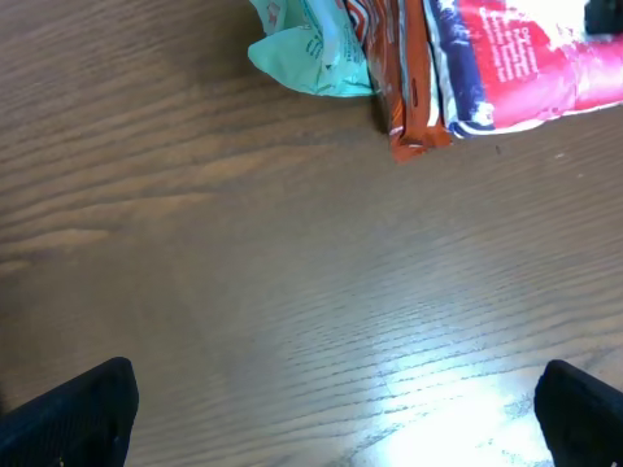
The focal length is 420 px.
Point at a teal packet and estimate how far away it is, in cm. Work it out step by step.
Position in the image: (308, 53)
Edge pixels: (249, 48), (361, 48)
Apparent span = 361 - 249 = 112 px
Actual span ≈ 6.4 cm
Distance = focal length × actual span / apparent span = 420 × 6.4 / 112 = 24.0 cm
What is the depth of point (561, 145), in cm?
26.0
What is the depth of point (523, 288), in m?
0.267
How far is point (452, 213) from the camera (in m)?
0.266
